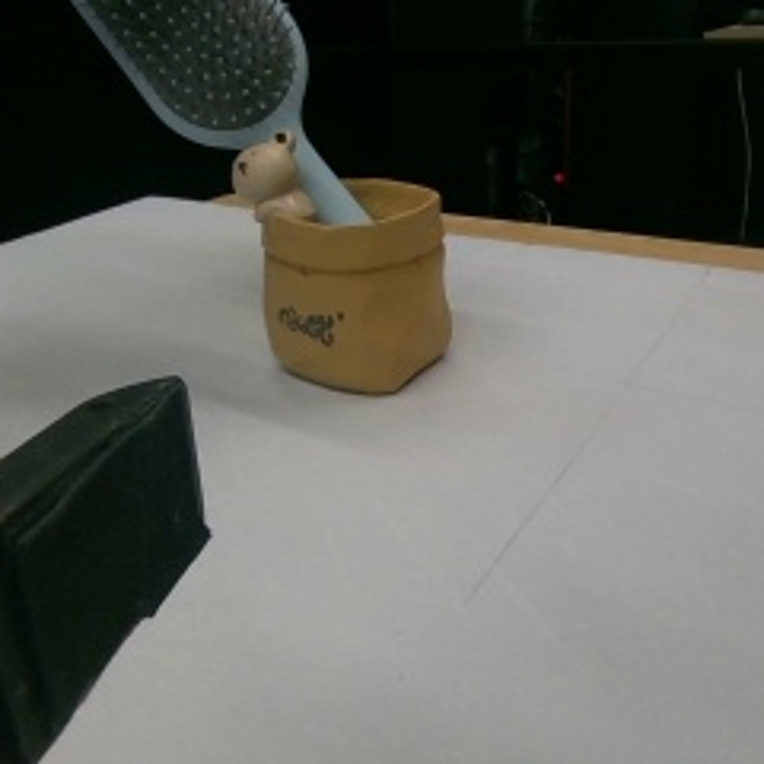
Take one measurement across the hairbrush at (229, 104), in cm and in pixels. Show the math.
Physical size ≈ 6.0 cm
Opposite edges: (186, 136), (304, 50)
Size in pixels = √((304 - 186)² + (136 - 50)²) = 146 px
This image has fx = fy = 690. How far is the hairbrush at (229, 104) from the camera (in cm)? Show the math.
Distance = focal length · physical size / size in pixels = 690 · 6.0 / 146 = 28.4 cm
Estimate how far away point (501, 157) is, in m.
1.937
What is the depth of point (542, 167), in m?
2.040
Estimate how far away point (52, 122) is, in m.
1.004
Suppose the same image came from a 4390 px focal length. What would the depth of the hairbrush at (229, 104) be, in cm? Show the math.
Distance = focal length · physical size / size in pixels = 4390 · 6.0 / 146 = 180.4 cm
